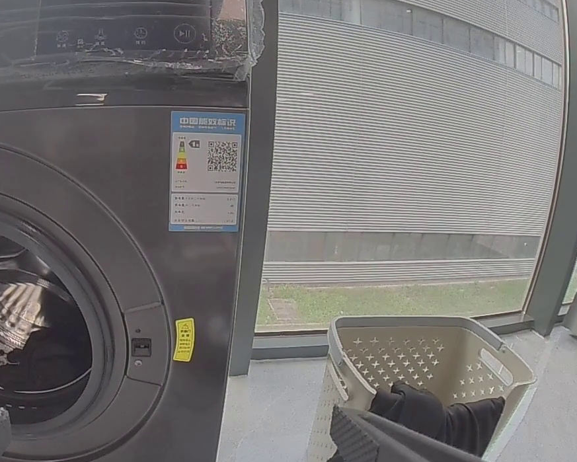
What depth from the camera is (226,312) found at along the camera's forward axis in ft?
1.156

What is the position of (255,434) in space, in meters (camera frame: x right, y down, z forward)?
(-0.054, 0.511, 0.798)

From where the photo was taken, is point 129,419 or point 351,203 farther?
point 351,203

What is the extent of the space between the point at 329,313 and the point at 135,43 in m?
1.112

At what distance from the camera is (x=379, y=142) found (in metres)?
1.104

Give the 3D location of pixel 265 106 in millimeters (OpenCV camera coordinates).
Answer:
(-45, -301, 819)

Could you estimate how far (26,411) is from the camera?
34.1 centimetres

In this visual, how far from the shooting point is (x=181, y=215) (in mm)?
307

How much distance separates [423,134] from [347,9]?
0.458 meters

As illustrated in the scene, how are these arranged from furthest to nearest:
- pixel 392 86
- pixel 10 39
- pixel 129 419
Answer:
pixel 392 86
pixel 129 419
pixel 10 39

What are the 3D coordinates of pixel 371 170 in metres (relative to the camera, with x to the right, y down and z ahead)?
(0.264, -0.186, 1.122)

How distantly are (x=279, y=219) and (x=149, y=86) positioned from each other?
2.647ft

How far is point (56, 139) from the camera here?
0.815 feet

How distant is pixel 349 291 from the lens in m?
1.231

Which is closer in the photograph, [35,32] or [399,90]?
[35,32]

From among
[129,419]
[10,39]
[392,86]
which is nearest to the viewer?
[10,39]

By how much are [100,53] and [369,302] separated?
120.0cm

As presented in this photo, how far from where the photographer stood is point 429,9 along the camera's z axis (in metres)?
1.048

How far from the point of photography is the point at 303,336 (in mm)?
1196

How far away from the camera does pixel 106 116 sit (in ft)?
0.850

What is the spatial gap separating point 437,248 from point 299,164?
0.647 metres

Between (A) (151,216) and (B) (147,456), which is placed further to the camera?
(B) (147,456)

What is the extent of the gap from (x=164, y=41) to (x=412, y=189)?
1.072 meters
